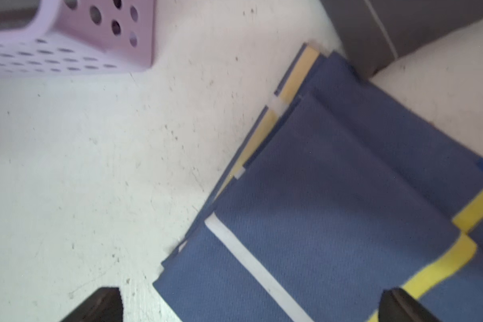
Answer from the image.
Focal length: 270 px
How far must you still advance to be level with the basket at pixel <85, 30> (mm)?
Something like 78 millimetres.
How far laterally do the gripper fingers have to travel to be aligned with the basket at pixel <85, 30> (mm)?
Roughly 85 millimetres left for the basket at pixel <85, 30>.
